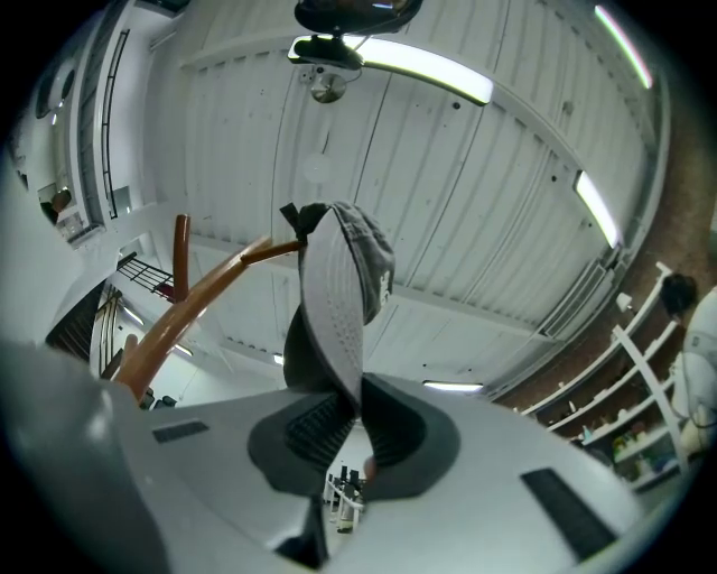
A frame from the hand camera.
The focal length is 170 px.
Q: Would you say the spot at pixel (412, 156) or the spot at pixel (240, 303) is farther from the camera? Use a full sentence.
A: As for the spot at pixel (412, 156) and the spot at pixel (240, 303), the farther away is the spot at pixel (240, 303).
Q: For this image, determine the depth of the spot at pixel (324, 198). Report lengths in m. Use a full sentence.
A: Measured from the camera, the spot at pixel (324, 198) is 1.27 meters away.
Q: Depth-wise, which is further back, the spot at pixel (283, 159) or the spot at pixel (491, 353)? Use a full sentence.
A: Of the spot at pixel (283, 159) and the spot at pixel (491, 353), the camera is farther from the spot at pixel (491, 353).
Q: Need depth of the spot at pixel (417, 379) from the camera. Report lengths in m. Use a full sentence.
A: From the lens, the spot at pixel (417, 379) is about 2.89 meters away.
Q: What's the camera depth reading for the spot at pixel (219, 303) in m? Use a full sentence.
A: From where the picture was taken, the spot at pixel (219, 303) is about 2.11 meters away.
